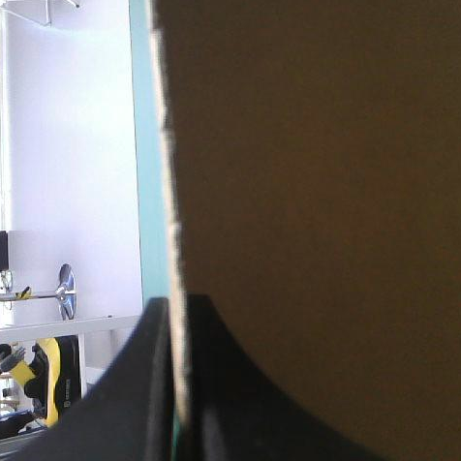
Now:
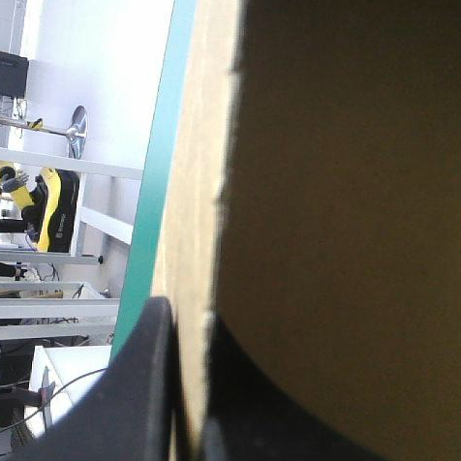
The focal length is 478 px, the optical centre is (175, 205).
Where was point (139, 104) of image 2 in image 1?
[122, 249]
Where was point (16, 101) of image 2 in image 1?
[1, 274]
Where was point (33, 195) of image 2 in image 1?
[33, 366]
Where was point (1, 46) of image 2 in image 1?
out of view
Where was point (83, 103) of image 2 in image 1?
[67, 260]
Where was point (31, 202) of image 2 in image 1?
[32, 375]
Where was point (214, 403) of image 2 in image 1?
on the gripper
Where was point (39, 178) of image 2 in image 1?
[36, 347]
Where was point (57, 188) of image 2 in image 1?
[56, 353]
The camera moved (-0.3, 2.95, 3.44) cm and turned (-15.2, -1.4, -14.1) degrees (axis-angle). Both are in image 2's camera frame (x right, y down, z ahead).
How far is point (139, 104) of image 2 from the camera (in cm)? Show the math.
In image 1: (122, 249)
Lens distortion: small
Without the rotation = (122, 249) rotated by (15.2, 1.4, 14.1) degrees = (140, 109)
Parallax in y = 109 - 104 = 5 px, too small to triangulate
Depth by eye ≈ 269.4 cm
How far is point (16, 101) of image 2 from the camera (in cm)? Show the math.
In image 1: (1, 274)
Lens distortion: small
Without the rotation = (1, 274) rotated by (15.2, 1.4, 14.1) degrees = (17, 104)
Parallax in y = 104 - 101 = 3 px, too small to triangulate
Depth by eye ≈ 538.0 cm
